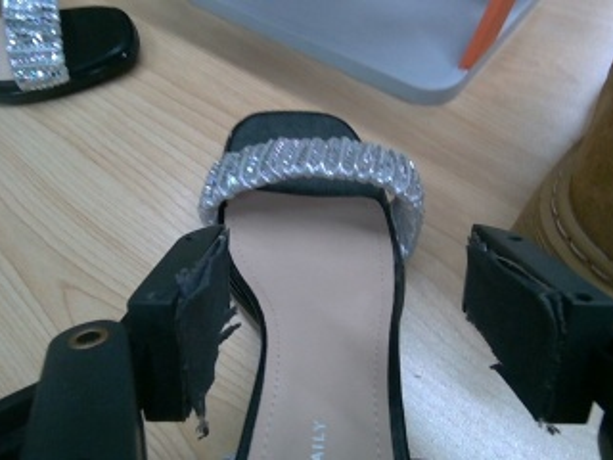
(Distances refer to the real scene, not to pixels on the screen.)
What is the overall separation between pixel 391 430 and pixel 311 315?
5.2 centimetres

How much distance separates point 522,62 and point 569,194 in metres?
0.15

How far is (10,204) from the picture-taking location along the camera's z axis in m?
0.23

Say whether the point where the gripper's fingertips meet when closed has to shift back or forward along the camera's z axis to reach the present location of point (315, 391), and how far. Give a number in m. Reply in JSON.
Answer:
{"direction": "forward", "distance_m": 0.025}

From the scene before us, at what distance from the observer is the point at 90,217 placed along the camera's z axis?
22.2 cm

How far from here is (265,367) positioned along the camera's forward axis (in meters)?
0.14

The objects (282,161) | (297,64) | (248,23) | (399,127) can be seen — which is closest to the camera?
(282,161)

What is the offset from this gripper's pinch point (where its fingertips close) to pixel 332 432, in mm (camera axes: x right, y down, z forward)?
(-2, 55, 15)

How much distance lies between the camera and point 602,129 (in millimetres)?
141

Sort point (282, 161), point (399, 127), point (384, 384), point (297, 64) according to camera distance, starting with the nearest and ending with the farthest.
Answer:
point (384, 384), point (282, 161), point (399, 127), point (297, 64)

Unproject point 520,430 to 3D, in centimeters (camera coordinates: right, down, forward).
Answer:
(8.2, 7.7, 15.8)

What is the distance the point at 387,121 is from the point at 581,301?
0.20 meters

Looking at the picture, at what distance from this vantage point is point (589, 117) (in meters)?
0.24

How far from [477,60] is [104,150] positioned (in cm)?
23.1

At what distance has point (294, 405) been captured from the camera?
0.437 feet

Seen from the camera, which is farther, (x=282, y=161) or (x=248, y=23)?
(x=248, y=23)

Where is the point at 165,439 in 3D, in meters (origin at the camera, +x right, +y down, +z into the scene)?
(-0.055, 0.082, 0.163)

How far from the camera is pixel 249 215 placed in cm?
19.4

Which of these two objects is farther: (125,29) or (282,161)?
(125,29)

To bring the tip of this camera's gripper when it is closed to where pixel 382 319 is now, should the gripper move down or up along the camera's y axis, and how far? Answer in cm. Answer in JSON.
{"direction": "down", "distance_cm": 2.8}

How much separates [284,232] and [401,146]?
93mm

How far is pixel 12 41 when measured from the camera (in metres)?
0.25

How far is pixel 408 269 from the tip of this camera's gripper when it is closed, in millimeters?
93

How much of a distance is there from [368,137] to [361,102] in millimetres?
29

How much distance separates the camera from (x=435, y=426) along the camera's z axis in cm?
16.1

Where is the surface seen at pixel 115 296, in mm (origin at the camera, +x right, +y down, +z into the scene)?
(-90, 31, 197)
